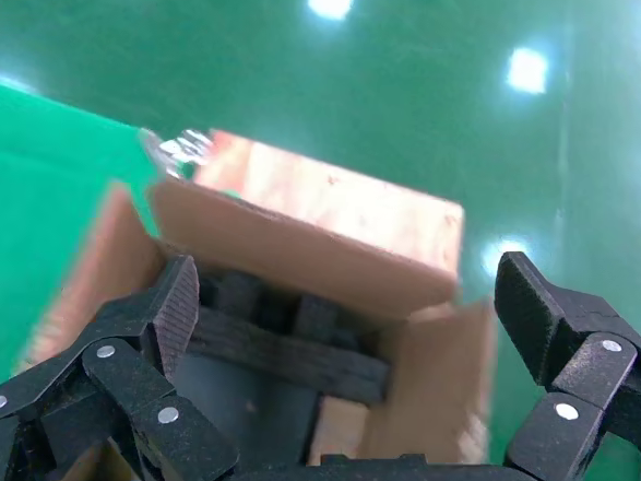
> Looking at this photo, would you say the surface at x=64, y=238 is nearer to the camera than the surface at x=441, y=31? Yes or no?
yes
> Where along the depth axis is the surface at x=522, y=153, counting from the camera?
648mm
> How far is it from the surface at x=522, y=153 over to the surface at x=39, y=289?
609mm
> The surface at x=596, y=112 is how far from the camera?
696mm
